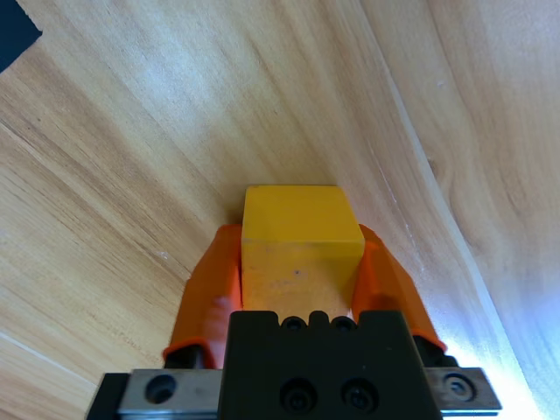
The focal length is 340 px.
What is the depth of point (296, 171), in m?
0.14
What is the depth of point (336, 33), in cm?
11.0
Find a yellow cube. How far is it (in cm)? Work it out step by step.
Position in the image: (302, 238)
Endpoints: (241, 253), (362, 253)
Apparent span = 362 - 241 = 121 px
Real span ≈ 4.1 cm
Depth = focal length * real span / apparent span = 340 * 4.1 / 121 = 11.5 cm
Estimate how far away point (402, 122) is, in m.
0.13
